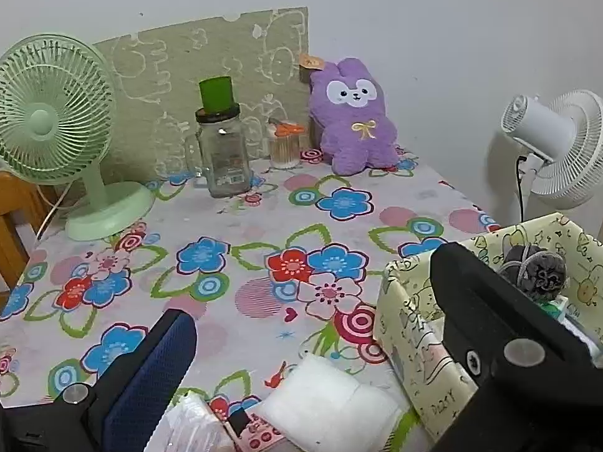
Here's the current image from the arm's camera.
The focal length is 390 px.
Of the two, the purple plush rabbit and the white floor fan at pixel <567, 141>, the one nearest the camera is the purple plush rabbit.
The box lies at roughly 0.246 meters from the camera.
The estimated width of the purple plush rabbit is 0.139 meters.
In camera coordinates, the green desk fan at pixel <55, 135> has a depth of 0.389 meters.
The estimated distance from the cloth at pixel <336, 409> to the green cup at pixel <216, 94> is 0.475 meters.
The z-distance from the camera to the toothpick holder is 0.672 meters.
